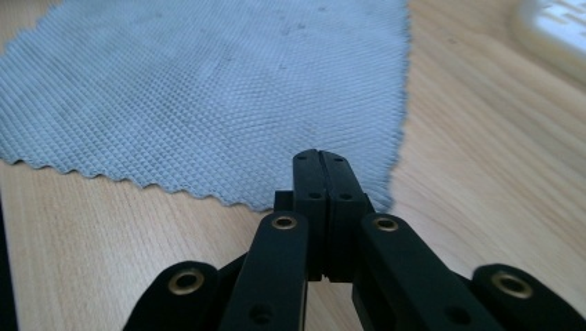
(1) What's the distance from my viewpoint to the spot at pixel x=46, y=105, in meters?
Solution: 0.154 m
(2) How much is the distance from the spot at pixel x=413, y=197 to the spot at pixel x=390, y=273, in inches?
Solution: 3.0 in
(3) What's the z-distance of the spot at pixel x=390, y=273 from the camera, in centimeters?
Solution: 5.8 cm
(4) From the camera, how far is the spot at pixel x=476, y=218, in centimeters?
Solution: 12.3 cm
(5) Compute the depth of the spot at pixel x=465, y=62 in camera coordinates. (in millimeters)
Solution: 173 mm
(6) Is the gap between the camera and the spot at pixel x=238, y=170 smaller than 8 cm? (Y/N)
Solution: N
